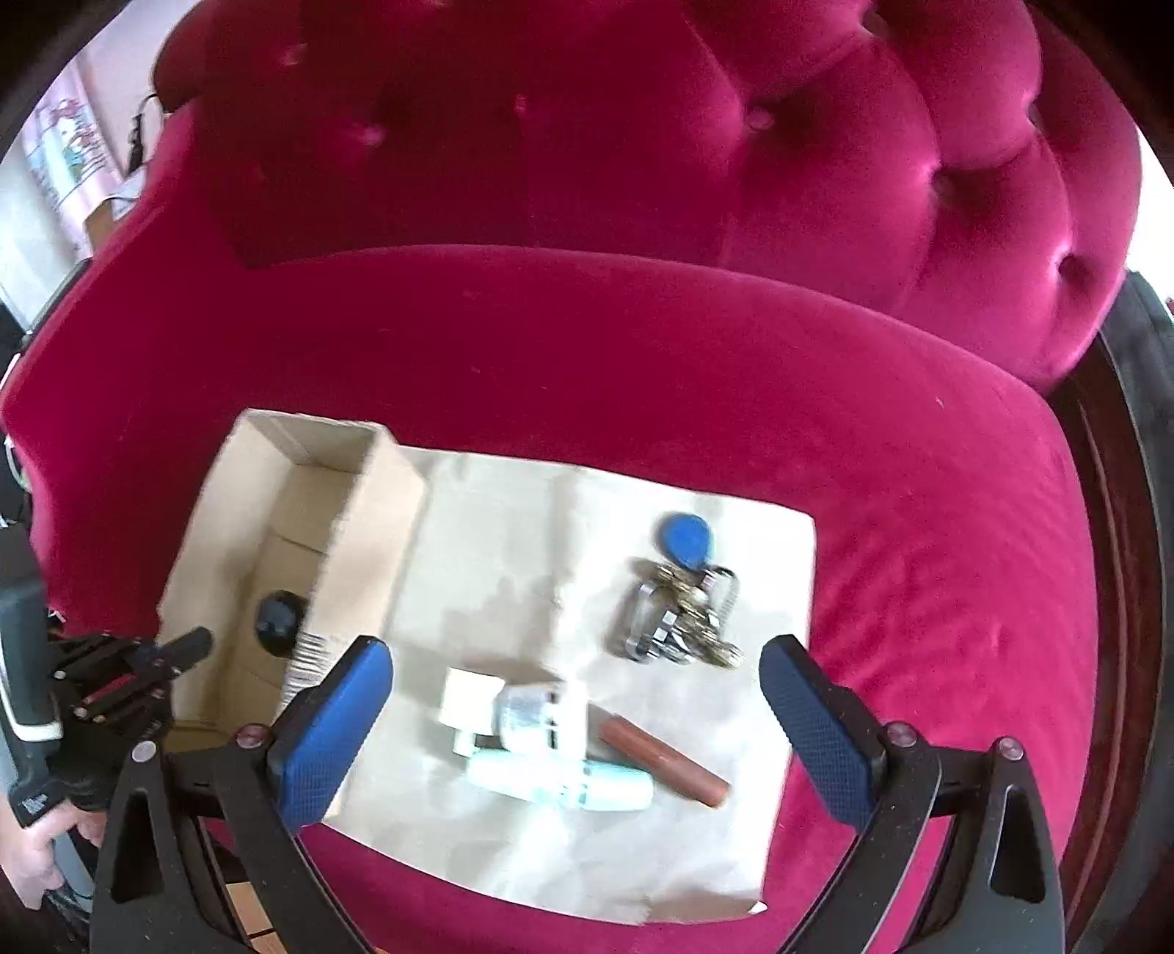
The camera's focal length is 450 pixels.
In the real world, how wide is the blue oval fob at x=687, y=538 (inches)?
1.2

Which is the far one, the blue oval fob at x=687, y=538 or the brown cylinder at x=674, y=770?
blue oval fob

